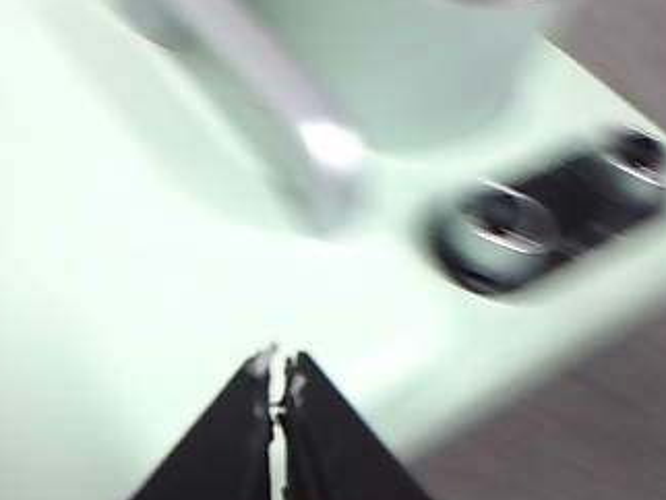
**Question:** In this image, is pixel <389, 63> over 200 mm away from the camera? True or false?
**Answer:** True.

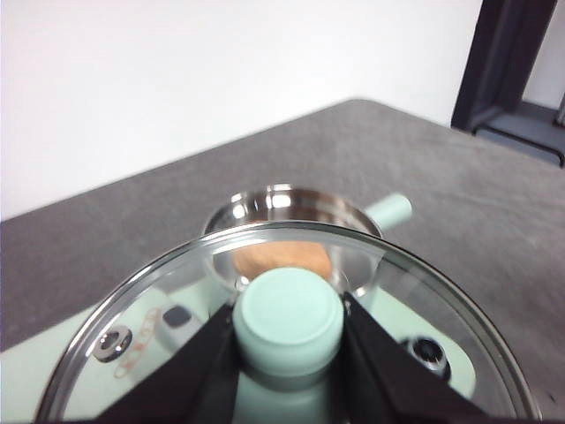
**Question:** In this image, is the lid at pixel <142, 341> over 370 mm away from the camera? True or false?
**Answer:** False.

